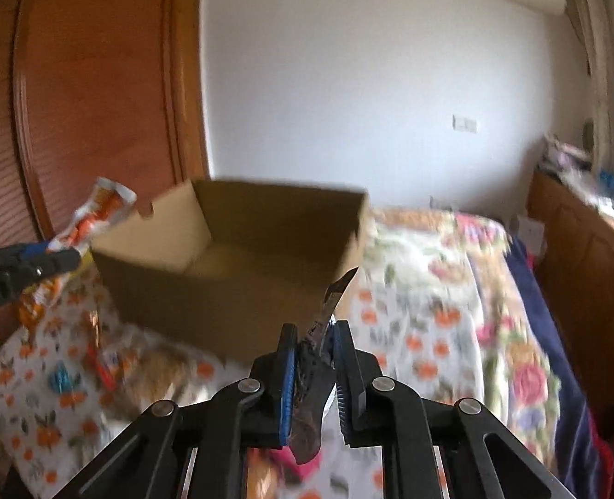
### The spot at pixel column 248, row 362 and the bed seen at column 436, row 311: which is further from the camera?
The bed seen at column 436, row 311

### Taking depth into account, what's the distance between the bed seen at column 436, row 311 and the thin dark packet seen at column 315, row 357 in cm?
29.6 centimetres

### Distance from camera: which is greater, the spot at pixel column 344, row 124 or the thin dark packet seen at column 315, row 357?
The spot at pixel column 344, row 124

### Estimate the distance between the camera and the spot at pixel column 445, row 341. In cm, please.
29.8 centimetres

### What's the distance from my viewpoint to the spot at pixel column 518, row 162 in cm?
148.9 centimetres

